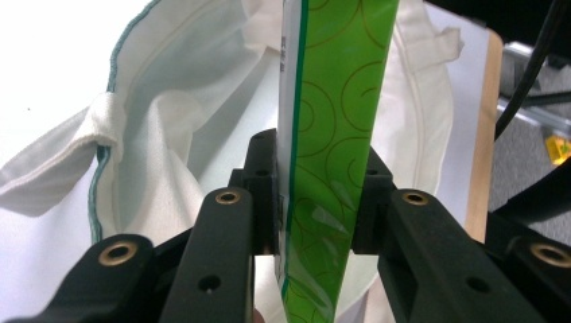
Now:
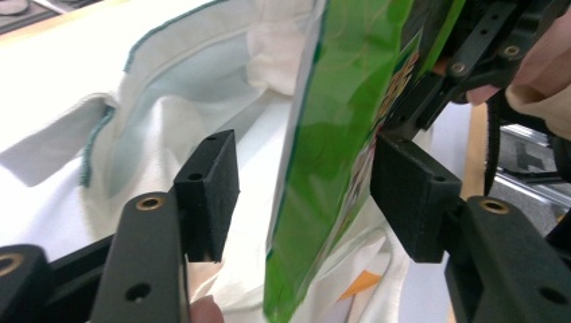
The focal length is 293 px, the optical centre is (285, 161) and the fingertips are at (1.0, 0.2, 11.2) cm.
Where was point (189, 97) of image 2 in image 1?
[184, 87]
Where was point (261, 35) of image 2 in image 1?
out of view
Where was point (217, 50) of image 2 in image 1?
[208, 19]
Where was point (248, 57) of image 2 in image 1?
[244, 18]
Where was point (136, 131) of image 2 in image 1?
[136, 145]
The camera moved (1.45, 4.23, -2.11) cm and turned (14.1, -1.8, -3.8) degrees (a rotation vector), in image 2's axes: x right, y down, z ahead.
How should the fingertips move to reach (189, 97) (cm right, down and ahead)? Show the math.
Match in image 1: (184, 87)
Lens distortion: small
With the camera's turn undone = (184, 87) rotated by (-14.1, 1.8, 3.8) degrees = (200, 155)
Disparity in y = 155 − 97 = 58 px
Pixels from centre = 155 − 161 = -6 px
Depth = (focal length × move down − pixels from centre × move ahead) ÷ disparity = (293 × 4.23 − (-6) × (-2.11)) ÷ 58 = (1239.39 − 12.66) ÷ 58 = 1226.73 ÷ 58 = 21.2 cm
Right of the camera = (x − centre x) × depth ÷ focal length = (189 − 285) × 21.2 ÷ 293 = -6.9 cm
Down from the camera = (y − centre y) × depth ÷ focal length = (97 − 161) × 21.2 ÷ 293 = -4.6 cm
From the fingertips = (right, down, depth) − fingertips = (-6.9, -4.6, 21.2) − (1.0, 0.2, 11.2) = (-7.9, -4.8, 10.0) cm
If I closed now, would that point be between the fingertips? no
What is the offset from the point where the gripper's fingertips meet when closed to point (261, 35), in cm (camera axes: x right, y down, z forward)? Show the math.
Match in image 1: out of view, so can't triangulate
Estimated depth ≈ 26.6 cm
Right of the camera = (x − centre x) × depth ÷ focal length = (261 − 285) × 26.6 ÷ 293 = -2.2 cm
Down from the camera = (y − centre y) × depth ÷ focal length = (35 − 161) × 26.6 ÷ 293 = -11.4 cm
From the fingertips = (right, down, depth) − fingertips = (-2.2, -11.4, 26.6) − (1.0, 0.2, 11.2) = (-3.2, -11.6, 15.4) cm
If I closed now, would that point be between the fingertips? no
